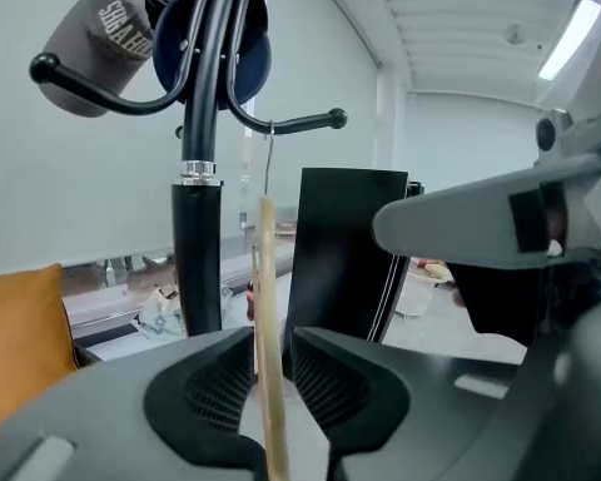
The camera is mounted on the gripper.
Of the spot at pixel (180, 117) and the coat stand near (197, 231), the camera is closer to the coat stand near (197, 231).
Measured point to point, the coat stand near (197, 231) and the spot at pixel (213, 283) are 0.061m apart.
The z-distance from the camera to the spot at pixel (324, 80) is 0.981m.
